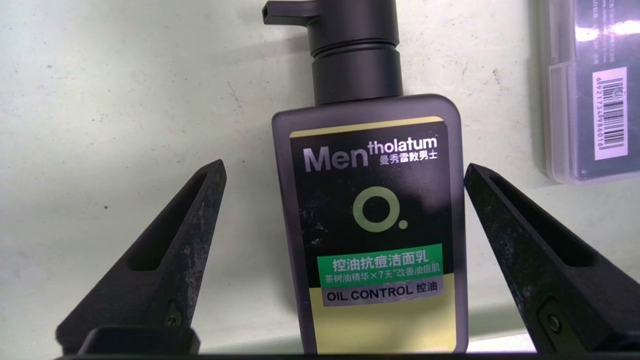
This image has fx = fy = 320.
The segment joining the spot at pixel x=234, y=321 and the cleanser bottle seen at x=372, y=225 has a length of nine centimetres.
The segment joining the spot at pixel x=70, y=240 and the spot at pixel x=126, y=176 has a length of four centimetres.
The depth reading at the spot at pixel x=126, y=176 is fourteen centimetres.
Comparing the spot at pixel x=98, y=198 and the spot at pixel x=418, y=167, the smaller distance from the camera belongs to the spot at pixel x=418, y=167.
